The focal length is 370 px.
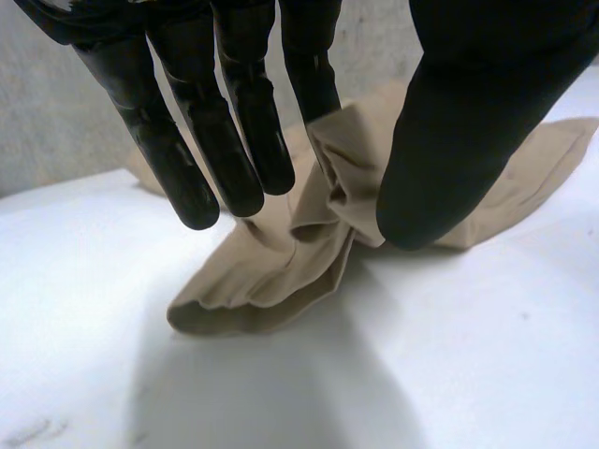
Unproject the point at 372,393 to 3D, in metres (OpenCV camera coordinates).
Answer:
(0.029, 0.067, 0.148)

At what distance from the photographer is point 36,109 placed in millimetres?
592

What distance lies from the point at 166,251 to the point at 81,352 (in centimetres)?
11.3

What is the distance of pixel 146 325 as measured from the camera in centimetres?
21.1

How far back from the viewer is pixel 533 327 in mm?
166

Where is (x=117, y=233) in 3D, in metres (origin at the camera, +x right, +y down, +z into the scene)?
(-0.176, 0.006, 0.351)

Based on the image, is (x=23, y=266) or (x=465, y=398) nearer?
(x=465, y=398)

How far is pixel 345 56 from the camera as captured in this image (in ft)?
2.265

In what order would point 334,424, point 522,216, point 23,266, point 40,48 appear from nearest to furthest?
point 334,424
point 522,216
point 23,266
point 40,48

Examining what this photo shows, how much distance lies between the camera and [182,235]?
1.057 ft

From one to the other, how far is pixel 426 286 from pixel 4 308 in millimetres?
281

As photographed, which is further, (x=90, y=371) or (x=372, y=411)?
(x=90, y=371)

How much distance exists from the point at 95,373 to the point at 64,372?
19 mm

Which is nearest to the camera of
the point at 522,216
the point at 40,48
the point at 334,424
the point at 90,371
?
the point at 334,424

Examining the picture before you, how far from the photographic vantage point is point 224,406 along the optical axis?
0.153 metres

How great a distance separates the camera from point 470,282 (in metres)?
0.201

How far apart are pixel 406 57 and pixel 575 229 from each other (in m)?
0.598

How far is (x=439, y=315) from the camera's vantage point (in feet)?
0.600

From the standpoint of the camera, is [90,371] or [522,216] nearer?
[90,371]

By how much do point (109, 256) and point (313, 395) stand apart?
228 millimetres

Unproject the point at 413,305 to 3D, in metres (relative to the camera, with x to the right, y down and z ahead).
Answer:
(0.059, 0.041, 0.192)

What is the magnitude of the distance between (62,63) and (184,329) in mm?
585

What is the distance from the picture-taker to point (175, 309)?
21.4 cm
